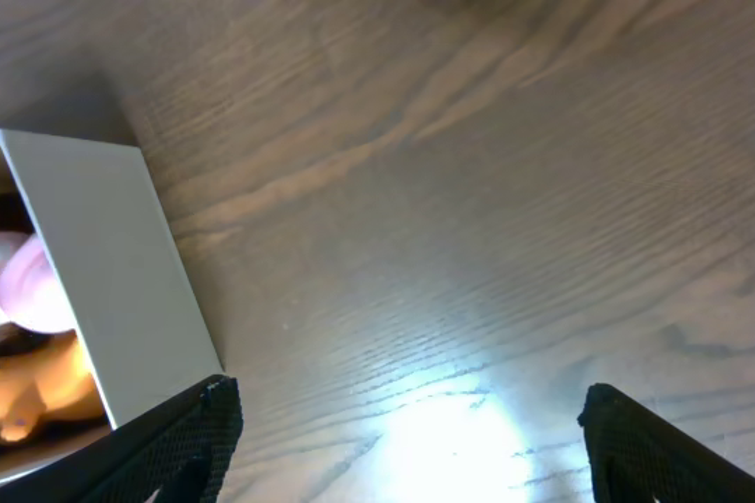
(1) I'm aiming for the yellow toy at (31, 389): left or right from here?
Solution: Hmm, left.
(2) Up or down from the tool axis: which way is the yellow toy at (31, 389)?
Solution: You'd move down.
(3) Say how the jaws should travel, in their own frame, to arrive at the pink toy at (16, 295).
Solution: The gripper should go 8.9 inches left, 2.3 inches down and 5.9 inches forward.
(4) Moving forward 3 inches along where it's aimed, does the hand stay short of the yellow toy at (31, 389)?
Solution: yes
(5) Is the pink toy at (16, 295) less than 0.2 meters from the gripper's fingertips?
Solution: no
